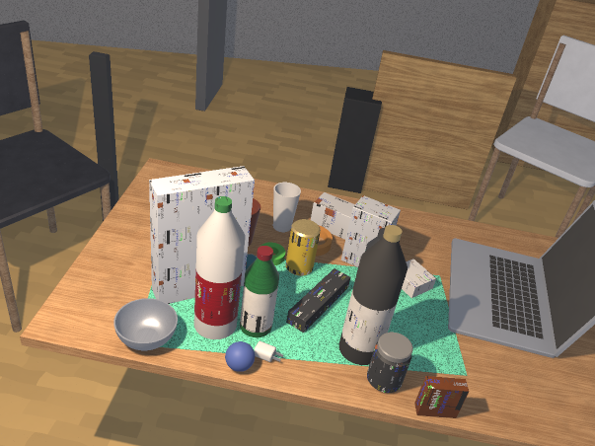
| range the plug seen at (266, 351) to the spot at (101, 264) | 0.4 meters |
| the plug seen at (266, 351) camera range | 1.2 meters |
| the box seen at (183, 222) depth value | 1.1 meters |
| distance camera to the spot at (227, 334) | 1.2 meters |
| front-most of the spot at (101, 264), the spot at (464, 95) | the spot at (101, 264) |
